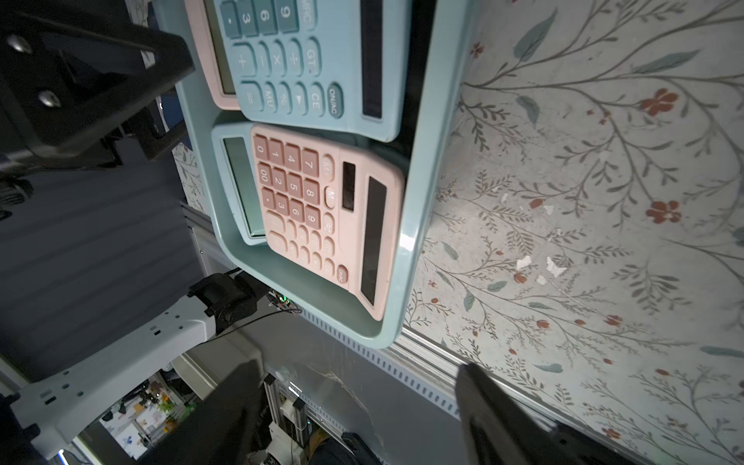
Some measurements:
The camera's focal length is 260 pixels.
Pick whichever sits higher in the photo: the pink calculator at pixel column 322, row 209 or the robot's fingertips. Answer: the pink calculator at pixel column 322, row 209
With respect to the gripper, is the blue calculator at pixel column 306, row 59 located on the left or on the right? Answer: left
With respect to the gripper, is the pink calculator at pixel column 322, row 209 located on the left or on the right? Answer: left
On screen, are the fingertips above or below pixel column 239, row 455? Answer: above
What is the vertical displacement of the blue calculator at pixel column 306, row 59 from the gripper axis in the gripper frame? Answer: 4.1 inches up
